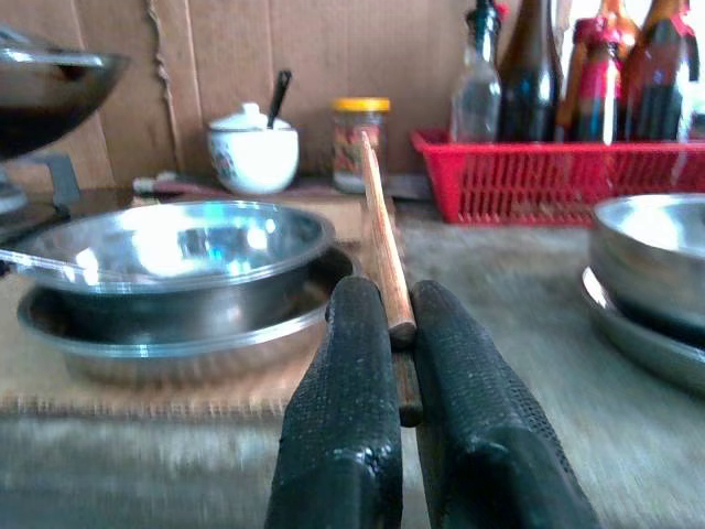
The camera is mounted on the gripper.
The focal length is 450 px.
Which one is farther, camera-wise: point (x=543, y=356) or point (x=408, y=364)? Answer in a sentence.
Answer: In this photo, of point (x=543, y=356) and point (x=408, y=364), the more distant one is point (x=543, y=356).
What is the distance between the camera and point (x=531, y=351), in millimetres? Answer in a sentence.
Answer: The z-distance from the camera to point (x=531, y=351) is 237 mm.
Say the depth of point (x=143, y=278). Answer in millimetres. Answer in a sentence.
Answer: The range from the camera to point (x=143, y=278) is 275 mm.
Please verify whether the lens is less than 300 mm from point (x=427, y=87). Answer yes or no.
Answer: no
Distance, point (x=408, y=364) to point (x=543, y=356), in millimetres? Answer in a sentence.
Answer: distance from point (x=408, y=364) to point (x=543, y=356) is roughly 176 mm
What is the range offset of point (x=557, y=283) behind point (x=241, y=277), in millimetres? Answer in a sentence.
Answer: Measured from the camera, point (x=557, y=283) sits behind point (x=241, y=277) by 132 mm.
